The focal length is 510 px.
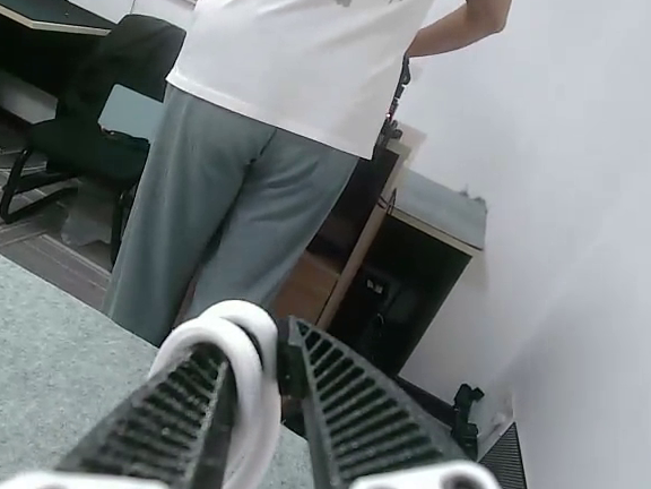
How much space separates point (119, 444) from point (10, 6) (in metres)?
1.915

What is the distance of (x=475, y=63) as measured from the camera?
1439 mm

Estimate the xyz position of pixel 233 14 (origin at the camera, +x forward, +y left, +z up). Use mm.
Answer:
(703, 127, 317)

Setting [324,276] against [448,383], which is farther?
[448,383]

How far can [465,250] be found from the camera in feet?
4.202

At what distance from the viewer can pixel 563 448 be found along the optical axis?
1059 millimetres

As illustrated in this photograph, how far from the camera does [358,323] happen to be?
1.490 meters

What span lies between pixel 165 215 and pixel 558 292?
109.3 cm

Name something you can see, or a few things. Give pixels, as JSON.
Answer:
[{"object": "pouch", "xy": [248, 352]}]

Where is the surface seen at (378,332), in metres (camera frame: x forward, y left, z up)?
(1.484, -0.151, -0.252)

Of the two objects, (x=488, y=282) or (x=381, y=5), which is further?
(x=488, y=282)

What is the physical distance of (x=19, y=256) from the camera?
60.72 inches

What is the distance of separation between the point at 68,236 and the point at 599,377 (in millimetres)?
1590

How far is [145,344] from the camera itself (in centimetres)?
57.1

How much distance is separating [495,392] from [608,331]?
0.467 meters

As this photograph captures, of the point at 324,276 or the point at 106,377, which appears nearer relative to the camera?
the point at 106,377

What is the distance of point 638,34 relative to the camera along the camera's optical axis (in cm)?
128.4

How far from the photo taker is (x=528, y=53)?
1388mm
